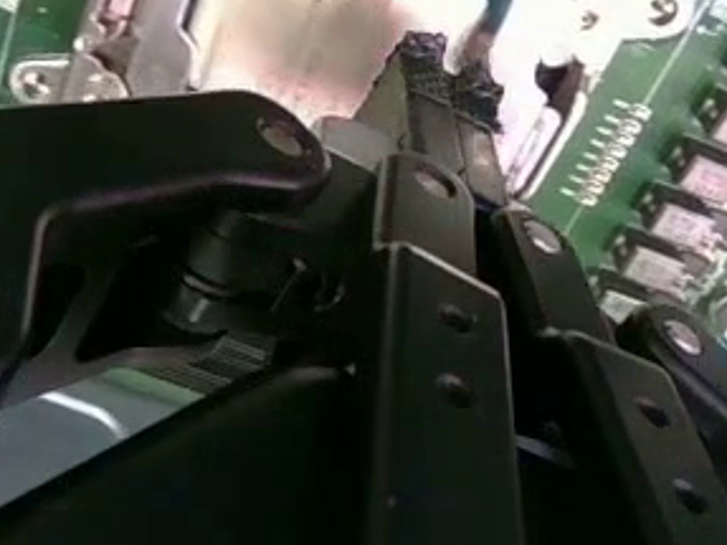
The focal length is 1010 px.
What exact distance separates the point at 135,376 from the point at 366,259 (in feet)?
0.396

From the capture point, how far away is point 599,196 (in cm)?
18.5

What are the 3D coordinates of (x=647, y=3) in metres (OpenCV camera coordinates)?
(0.047, -0.044, 0.162)

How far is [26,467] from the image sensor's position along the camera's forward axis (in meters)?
0.194

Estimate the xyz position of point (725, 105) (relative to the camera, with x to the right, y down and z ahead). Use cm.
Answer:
(6.1, -2.8, 16.8)

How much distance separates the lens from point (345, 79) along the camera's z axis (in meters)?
0.166

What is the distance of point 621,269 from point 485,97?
2.00 inches

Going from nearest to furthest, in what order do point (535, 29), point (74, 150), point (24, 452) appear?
point (74, 150) < point (535, 29) < point (24, 452)

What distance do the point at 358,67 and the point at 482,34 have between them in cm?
2.1

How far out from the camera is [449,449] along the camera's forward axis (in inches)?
3.01

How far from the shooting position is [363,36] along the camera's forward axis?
16.0 cm

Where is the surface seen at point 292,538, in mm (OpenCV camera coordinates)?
(-5, 19, 73)

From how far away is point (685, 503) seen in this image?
0.087 m

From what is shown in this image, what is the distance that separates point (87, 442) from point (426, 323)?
13.3cm

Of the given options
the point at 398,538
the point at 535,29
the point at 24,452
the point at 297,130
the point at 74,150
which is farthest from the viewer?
the point at 24,452

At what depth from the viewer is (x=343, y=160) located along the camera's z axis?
4.96 inches

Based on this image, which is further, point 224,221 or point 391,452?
point 224,221

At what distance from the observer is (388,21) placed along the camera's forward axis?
0.520 feet

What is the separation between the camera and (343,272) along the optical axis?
4.31 inches

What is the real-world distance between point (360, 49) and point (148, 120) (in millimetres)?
66

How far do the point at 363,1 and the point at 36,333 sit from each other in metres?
0.085

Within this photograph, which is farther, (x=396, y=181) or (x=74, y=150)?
(x=396, y=181)

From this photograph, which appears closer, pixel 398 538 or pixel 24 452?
pixel 398 538
